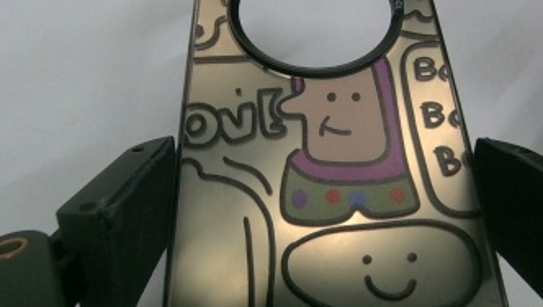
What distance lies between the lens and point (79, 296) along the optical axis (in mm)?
64

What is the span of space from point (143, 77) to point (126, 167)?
0.087 metres

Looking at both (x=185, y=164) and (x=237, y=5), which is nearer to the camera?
(x=185, y=164)

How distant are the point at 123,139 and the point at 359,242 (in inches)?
4.00

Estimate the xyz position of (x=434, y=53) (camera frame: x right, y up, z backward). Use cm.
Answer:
(4.4, 2.7, -9.3)

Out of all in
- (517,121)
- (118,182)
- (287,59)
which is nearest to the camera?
(118,182)

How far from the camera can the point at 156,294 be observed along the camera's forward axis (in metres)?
0.111

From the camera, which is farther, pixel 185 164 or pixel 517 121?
pixel 517 121

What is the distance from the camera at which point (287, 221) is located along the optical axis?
0.257 ft

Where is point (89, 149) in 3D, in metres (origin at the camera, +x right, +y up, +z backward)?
(-0.068, 0.002, -0.134)

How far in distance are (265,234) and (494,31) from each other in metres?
0.235

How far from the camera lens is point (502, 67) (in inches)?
8.51

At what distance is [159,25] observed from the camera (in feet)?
0.538

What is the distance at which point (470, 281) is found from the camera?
2.81 inches

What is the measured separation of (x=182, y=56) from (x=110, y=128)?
0.150 feet

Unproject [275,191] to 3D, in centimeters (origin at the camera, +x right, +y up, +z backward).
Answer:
(0.1, -0.9, -8.1)

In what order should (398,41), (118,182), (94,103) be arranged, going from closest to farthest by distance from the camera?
1. (118,182)
2. (398,41)
3. (94,103)

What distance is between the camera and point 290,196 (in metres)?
0.080

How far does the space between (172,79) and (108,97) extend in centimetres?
2.7

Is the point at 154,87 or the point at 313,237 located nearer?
the point at 313,237

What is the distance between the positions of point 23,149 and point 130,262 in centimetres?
8.9

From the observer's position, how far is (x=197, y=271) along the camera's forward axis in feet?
0.248

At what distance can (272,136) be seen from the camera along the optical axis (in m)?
0.086
